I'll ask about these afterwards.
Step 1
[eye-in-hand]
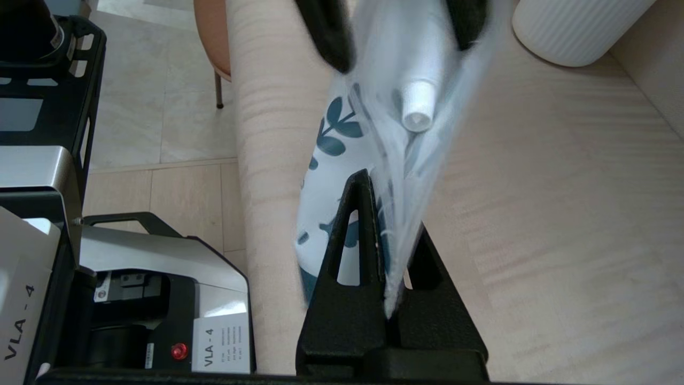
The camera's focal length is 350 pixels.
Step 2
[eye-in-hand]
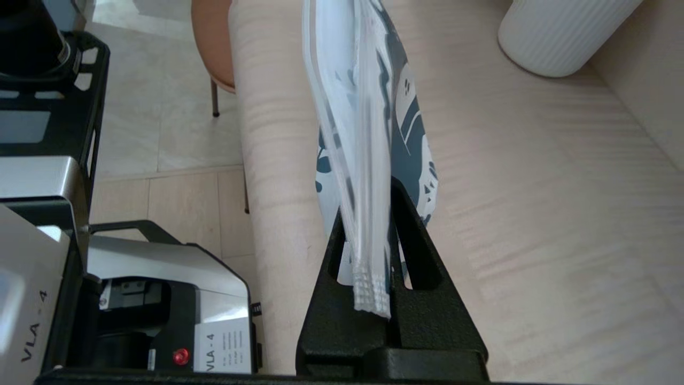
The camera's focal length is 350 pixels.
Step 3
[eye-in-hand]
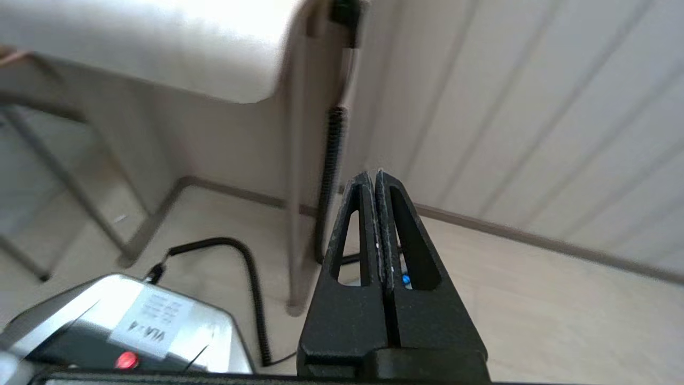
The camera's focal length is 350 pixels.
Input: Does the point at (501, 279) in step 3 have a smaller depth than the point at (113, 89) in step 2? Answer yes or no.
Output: yes
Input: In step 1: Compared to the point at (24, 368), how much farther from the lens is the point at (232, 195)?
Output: 30.6 inches
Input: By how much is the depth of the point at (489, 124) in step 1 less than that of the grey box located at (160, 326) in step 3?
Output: 13.1 inches
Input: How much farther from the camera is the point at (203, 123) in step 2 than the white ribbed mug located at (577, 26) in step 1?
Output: 37.3 inches
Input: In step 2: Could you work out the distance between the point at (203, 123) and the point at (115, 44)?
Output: 23.4 inches
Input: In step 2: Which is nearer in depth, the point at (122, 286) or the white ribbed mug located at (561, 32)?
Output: the white ribbed mug located at (561, 32)
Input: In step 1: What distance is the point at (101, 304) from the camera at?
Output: 26.5 inches
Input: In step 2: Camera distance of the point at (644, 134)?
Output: 12.2 inches
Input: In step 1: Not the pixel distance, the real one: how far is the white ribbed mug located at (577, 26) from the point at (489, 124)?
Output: 4.8 inches
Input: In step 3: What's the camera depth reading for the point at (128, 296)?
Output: 24.6 inches
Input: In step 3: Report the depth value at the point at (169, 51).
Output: 9.3 inches
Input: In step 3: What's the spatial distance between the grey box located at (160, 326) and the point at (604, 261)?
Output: 37.8 inches
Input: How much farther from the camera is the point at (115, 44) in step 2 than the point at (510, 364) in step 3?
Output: 29.4 inches
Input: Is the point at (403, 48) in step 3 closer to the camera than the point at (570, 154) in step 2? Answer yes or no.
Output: no
